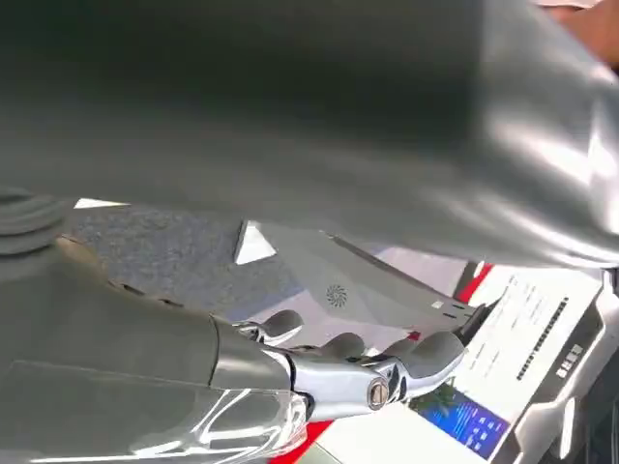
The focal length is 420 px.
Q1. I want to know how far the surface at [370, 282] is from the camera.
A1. It's 5.0 ft away.

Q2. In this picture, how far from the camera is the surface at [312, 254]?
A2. I'd estimate 5.3 ft.

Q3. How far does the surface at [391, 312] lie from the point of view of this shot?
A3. About 4.8 ft from the camera.

